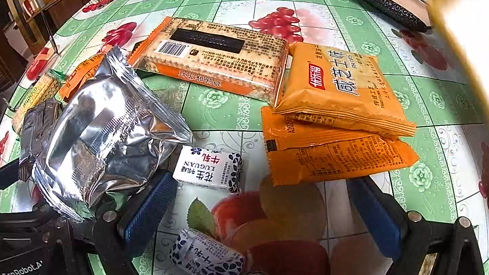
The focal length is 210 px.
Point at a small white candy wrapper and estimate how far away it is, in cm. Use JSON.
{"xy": [208, 172], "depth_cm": 10.3}
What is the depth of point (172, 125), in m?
0.100
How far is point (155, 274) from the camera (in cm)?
7.7
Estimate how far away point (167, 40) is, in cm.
14.8
